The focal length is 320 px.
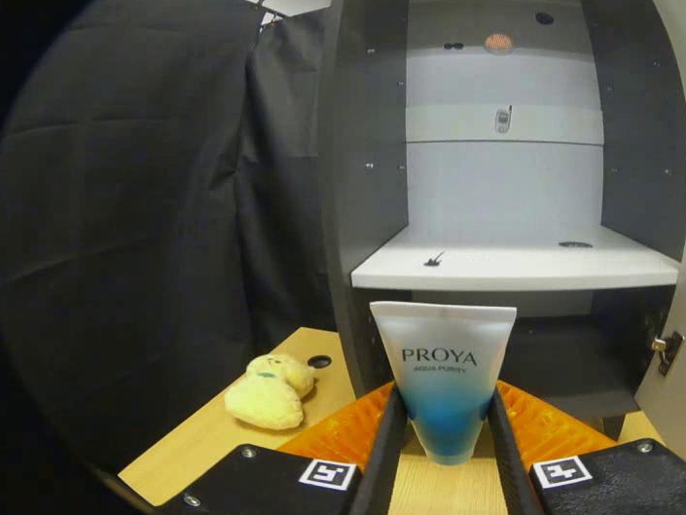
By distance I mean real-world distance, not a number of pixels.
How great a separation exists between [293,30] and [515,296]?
47.63 inches

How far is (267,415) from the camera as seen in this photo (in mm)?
424

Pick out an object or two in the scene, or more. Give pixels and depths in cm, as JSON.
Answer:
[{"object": "small plush toy", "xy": [270, 390], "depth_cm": 44.7}, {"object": "pale shelf", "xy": [516, 265], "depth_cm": 26.2}, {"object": "tube", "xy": [444, 374], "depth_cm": 10.3}, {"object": "cabinet", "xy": [365, 130], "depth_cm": 31.8}]

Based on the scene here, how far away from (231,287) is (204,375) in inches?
12.48

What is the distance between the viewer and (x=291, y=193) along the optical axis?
86.2 centimetres

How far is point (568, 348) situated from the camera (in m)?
0.354

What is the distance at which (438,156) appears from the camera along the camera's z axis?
478 mm

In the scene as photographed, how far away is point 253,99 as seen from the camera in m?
0.886

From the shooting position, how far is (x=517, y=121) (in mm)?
410

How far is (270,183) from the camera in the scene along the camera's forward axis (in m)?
0.885

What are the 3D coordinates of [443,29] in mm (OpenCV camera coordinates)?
(133, -471, 414)

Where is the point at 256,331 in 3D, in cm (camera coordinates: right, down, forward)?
(-29.1, 26.2, 97.8)

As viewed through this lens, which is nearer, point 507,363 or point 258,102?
point 507,363

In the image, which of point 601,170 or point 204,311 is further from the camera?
point 204,311

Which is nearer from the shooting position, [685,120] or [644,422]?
[685,120]

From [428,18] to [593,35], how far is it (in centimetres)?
30.6

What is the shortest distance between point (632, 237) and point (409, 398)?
1.314ft

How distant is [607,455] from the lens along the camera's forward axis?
0.045 m
